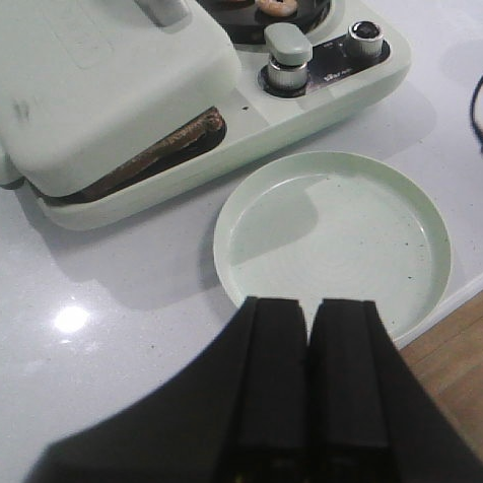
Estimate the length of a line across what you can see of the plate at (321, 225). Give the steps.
Real size ≈ 18.4 cm
Edges: (218, 218), (451, 260)
Apparent size = √((451 − 218)² + (260 − 218)²) = 237 px
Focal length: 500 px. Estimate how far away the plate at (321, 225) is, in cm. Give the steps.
Distance from the camera = focal length × real size ÷ apparent size = 500 × 18.4 ÷ 237 = 38.8 cm
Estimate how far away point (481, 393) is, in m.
1.13
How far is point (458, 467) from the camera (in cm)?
6.5
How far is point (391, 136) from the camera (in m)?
0.48
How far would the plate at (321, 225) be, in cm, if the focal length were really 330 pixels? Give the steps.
Distance from the camera = focal length × real size ÷ apparent size = 330 × 18.4 ÷ 237 = 25.6 cm
